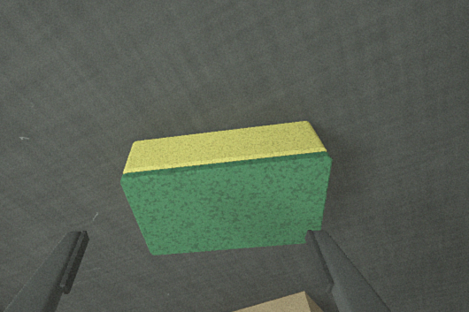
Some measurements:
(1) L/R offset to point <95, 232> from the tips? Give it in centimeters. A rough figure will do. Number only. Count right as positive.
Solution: -8
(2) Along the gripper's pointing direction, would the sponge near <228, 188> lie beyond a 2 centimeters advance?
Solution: yes
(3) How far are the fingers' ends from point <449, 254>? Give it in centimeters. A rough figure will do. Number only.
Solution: 27
